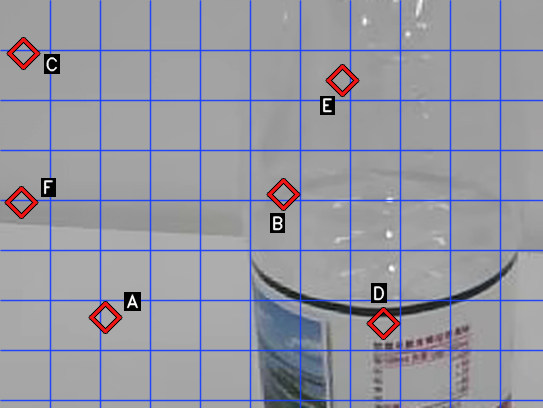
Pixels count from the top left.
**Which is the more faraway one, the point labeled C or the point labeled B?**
the point labeled C

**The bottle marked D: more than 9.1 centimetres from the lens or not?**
yes

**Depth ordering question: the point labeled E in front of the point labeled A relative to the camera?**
yes

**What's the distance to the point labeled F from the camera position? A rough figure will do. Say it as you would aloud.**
fifty-three centimetres

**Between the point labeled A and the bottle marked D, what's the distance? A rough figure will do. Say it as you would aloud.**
twenty-six centimetres

